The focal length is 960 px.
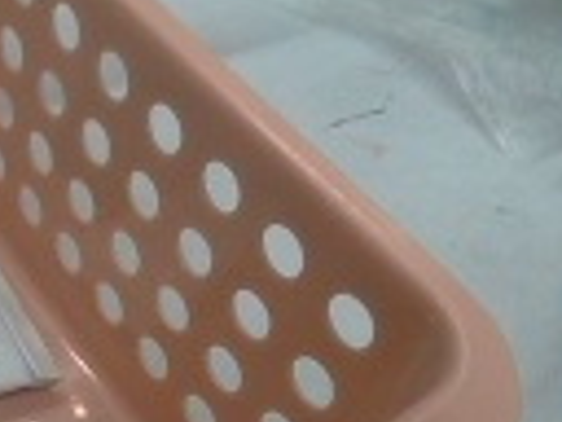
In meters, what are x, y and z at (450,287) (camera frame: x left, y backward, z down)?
(-0.022, -0.133, 0.010)

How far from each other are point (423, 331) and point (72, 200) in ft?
0.271

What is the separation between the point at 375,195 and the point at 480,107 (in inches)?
2.33

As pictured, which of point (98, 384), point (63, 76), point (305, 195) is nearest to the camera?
point (305, 195)

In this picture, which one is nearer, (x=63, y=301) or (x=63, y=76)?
(x=63, y=76)

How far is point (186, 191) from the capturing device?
16.1cm

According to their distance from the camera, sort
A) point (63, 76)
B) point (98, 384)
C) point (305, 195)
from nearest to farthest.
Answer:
point (305, 195)
point (63, 76)
point (98, 384)

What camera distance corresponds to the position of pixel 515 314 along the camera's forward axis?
0.843 feet

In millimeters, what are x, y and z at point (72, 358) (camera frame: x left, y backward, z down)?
(45, -201, 32)

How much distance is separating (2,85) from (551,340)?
0.492ft

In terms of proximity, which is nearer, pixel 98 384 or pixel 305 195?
pixel 305 195

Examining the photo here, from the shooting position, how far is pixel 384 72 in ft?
1.019

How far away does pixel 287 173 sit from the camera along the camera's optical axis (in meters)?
0.144

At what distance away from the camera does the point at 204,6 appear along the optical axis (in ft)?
1.007

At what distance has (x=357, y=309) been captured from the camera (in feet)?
0.463

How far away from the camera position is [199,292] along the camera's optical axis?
166 mm

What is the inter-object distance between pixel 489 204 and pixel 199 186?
14.3 cm

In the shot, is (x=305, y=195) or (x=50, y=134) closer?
(x=305, y=195)

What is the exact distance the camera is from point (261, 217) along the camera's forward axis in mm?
150

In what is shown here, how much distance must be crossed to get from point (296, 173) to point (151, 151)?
33 millimetres

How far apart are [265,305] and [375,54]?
0.175 meters

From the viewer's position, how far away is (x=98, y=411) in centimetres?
19.5

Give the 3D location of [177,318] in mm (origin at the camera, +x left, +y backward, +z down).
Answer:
(19, -173, 20)
